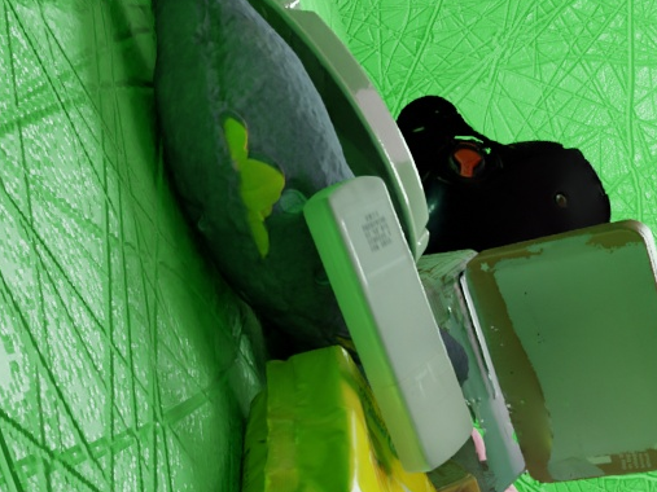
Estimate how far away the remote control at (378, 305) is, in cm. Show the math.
Edge pixels: (335, 183), (442, 464)
Actual size across the line of sight ≈ 15.2 cm
Apparent size = √((442 - 335)² + (464 - 183)²) = 301 px
Focal length ≈ 1190 px
Distance from the camera = focal length · actual size / apparent size = 1190 · 15.2 / 301 = 60.1 cm
